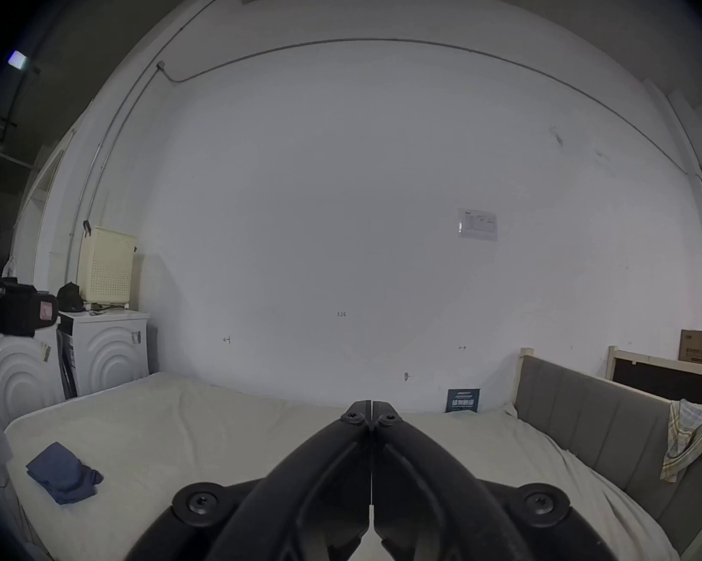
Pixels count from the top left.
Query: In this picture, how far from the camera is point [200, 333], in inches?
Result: approx. 49.5 inches
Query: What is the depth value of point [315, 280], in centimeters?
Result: approx. 121.0 centimeters
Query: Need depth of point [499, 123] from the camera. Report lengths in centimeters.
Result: approx. 119.6 centimeters
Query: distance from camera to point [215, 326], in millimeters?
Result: approx. 1249 millimeters
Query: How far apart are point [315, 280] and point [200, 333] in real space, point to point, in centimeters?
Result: approx. 78.0 centimeters
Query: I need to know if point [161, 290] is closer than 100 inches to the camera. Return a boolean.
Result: true
